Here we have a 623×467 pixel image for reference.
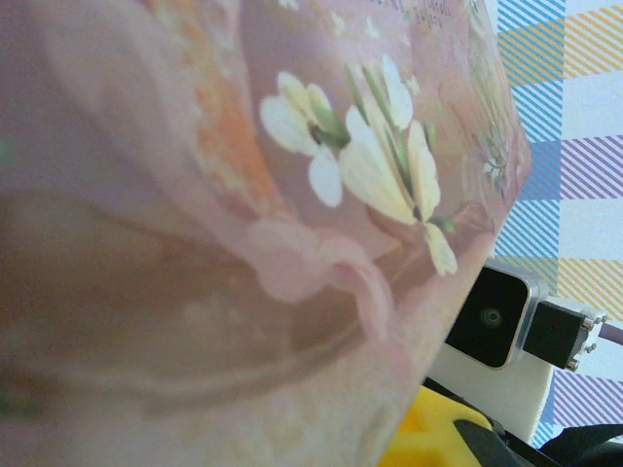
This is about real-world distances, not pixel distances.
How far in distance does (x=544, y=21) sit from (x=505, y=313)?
603 millimetres

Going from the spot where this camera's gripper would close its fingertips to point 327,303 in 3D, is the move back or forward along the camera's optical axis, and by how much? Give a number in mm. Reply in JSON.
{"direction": "back", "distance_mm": 31}

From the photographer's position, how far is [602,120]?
0.540m

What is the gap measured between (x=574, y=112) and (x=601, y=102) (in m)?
0.032

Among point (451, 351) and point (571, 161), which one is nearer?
point (451, 351)

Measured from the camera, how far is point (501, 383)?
164 mm

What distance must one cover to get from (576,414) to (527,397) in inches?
22.29

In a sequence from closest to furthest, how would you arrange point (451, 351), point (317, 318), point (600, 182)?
point (317, 318) < point (451, 351) < point (600, 182)

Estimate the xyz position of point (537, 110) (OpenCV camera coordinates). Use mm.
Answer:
(355, -191, 579)

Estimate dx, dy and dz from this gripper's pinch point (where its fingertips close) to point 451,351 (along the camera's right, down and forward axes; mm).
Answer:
(67, 20, 86)

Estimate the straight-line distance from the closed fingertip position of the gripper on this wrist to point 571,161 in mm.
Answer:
628

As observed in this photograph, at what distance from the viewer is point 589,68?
543mm

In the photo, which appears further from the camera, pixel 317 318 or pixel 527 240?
pixel 527 240

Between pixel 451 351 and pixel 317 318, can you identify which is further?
pixel 451 351

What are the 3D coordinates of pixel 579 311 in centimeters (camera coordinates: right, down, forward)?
(11.1, 3.1, 15.4)

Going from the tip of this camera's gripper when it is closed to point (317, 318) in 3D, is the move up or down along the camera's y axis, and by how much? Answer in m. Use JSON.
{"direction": "up", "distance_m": 0.022}

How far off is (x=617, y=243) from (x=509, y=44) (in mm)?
340

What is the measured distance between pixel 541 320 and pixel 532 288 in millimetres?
15

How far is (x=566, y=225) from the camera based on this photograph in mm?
570

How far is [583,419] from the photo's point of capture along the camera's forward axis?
1.878ft

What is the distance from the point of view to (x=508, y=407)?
16.1cm

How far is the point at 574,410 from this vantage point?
578mm

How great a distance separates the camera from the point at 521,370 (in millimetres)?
161

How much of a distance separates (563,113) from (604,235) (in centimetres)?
18.9

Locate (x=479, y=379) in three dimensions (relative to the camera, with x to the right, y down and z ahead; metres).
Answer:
(0.077, 0.065, 0.169)

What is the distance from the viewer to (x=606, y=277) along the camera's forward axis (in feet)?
1.799

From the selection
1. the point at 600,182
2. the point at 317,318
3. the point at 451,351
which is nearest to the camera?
the point at 317,318
